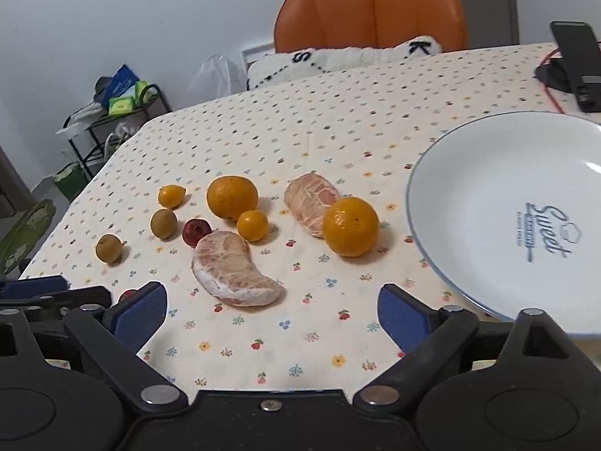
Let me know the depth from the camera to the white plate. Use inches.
8.8 inches

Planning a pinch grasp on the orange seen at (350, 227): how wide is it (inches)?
1.4 inches

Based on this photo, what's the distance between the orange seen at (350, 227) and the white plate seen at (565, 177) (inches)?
7.1 inches

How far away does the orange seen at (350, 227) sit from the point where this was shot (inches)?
9.3 inches

